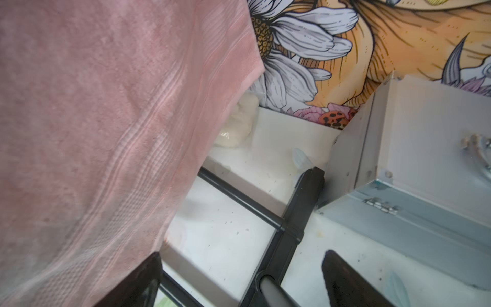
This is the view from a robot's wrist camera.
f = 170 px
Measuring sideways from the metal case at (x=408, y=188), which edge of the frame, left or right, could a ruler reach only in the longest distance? Left
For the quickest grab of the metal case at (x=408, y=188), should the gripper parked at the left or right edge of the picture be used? Right
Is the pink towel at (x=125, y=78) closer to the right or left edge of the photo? Left
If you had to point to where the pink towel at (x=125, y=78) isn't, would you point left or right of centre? Right
